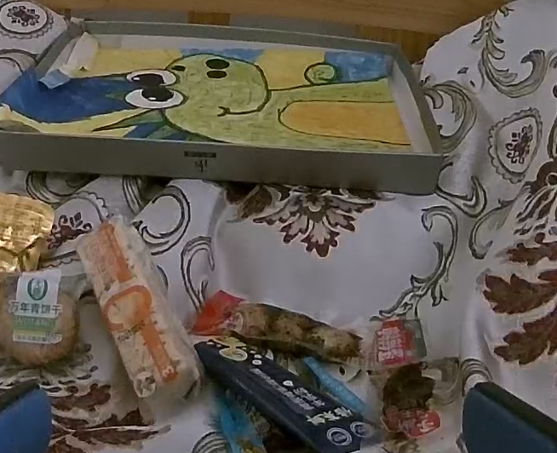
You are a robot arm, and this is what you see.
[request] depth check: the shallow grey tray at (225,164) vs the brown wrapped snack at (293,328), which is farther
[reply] the shallow grey tray
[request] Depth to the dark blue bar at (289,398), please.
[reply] approximately 321 millimetres
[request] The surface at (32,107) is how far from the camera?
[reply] approximately 528 millimetres
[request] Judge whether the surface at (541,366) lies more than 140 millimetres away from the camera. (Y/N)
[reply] Y
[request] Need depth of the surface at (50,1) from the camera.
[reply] approximately 665 millimetres
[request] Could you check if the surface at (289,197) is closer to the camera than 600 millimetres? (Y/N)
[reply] Y
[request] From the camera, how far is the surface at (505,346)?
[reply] approximately 351 millimetres
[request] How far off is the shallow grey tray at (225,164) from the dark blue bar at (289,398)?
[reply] approximately 209 millimetres
